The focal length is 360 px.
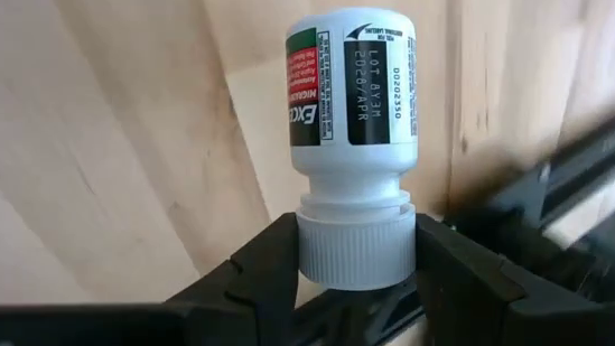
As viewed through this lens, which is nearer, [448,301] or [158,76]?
[448,301]

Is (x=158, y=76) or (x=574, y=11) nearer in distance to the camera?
(x=158, y=76)

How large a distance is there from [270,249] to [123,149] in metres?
0.100

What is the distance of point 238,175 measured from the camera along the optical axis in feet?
0.595

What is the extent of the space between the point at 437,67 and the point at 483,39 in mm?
39

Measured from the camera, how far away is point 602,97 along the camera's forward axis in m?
0.329

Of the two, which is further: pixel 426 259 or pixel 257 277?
pixel 426 259

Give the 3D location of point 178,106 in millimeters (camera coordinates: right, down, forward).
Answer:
(-53, -28, 153)

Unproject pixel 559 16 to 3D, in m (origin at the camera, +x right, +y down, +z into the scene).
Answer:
(0.180, -0.112, 0.245)

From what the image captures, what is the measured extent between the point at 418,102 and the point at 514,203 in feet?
0.439

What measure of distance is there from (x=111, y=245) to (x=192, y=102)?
7.4 cm

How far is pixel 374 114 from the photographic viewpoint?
8.4 centimetres

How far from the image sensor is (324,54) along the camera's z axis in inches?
3.30

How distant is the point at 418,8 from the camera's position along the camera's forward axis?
18.7 cm

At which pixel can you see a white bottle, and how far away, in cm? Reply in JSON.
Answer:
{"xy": [353, 89], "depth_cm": 8.3}

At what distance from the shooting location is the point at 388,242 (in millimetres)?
89

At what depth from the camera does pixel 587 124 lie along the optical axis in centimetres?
33.8

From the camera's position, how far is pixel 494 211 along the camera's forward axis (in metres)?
0.268
